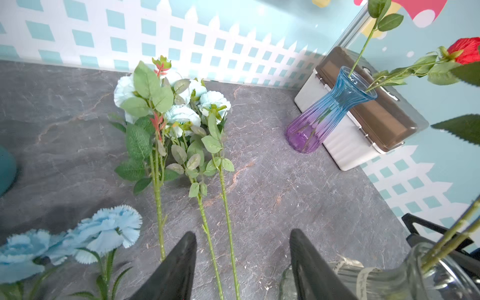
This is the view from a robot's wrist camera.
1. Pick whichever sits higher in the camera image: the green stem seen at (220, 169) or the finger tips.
the green stem seen at (220, 169)
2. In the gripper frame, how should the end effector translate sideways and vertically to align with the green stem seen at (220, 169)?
left by 4.1 cm, down by 9.6 cm
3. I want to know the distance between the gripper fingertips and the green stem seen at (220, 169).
23.1 cm
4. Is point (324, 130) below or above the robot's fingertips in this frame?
above
